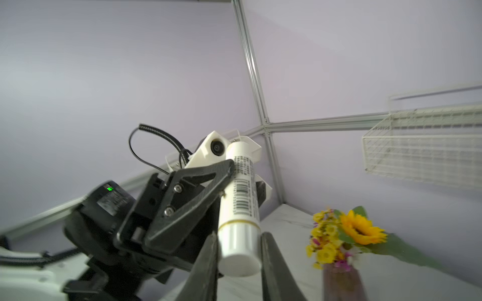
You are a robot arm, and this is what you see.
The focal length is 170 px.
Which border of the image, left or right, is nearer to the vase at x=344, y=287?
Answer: right
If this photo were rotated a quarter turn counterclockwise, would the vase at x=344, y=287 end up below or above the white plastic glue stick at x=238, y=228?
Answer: above
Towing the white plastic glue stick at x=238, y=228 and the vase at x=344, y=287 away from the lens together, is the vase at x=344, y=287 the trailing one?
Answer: no
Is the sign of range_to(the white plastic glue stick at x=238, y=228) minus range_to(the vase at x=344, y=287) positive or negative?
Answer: negative
